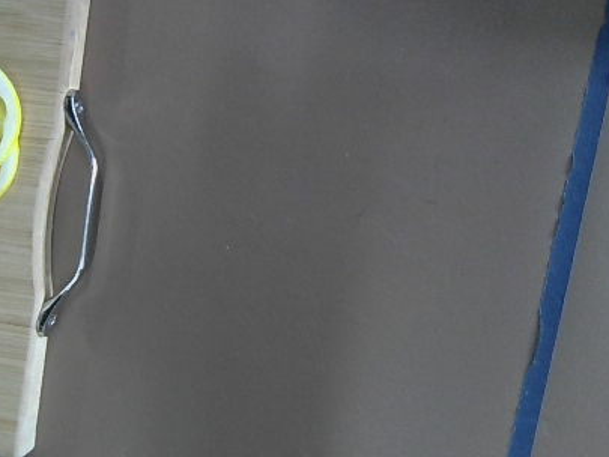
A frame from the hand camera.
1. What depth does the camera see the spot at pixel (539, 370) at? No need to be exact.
330 millimetres
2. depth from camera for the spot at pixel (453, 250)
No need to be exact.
330 millimetres
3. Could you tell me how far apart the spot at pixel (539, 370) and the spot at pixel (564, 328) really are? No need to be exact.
23 millimetres
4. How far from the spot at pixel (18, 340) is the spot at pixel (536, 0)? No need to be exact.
293 millimetres
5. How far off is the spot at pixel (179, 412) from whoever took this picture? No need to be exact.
341 millimetres
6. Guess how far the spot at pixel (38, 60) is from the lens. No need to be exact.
326 millimetres
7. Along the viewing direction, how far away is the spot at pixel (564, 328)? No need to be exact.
328 millimetres
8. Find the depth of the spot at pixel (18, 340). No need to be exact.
332 millimetres
